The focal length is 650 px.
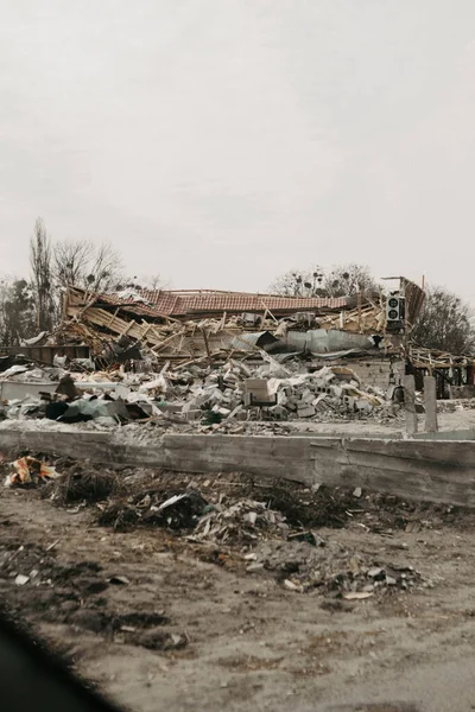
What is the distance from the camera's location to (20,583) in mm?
4402

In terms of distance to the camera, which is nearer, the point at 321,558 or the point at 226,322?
the point at 321,558

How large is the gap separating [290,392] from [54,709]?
15383 mm

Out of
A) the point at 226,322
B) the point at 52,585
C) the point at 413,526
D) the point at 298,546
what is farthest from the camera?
the point at 226,322

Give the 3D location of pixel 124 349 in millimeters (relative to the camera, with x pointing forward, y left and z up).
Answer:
(26969, 4704, 271)

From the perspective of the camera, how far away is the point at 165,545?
5.45 metres

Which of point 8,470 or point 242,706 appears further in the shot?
point 8,470

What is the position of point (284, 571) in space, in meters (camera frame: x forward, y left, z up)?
(4.87, -0.35, -1.61)

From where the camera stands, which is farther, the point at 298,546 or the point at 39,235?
the point at 39,235

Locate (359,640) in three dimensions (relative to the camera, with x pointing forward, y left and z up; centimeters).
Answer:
(373, -70, -163)

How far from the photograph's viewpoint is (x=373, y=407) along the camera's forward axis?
60.0 ft

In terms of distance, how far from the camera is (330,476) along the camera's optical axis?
7.02 metres

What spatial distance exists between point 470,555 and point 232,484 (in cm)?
254

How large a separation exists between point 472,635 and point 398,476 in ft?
9.43

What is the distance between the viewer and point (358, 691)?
3088 millimetres

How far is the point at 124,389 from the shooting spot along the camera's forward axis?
1563 centimetres

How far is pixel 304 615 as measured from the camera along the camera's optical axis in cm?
411

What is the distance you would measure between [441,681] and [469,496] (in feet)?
10.9

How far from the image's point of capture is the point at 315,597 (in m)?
4.44

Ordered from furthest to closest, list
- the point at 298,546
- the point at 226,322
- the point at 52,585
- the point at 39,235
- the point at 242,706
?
the point at 39,235 → the point at 226,322 → the point at 298,546 → the point at 52,585 → the point at 242,706

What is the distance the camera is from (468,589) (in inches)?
186

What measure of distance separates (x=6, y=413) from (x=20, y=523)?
272 inches

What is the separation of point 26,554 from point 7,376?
1493cm
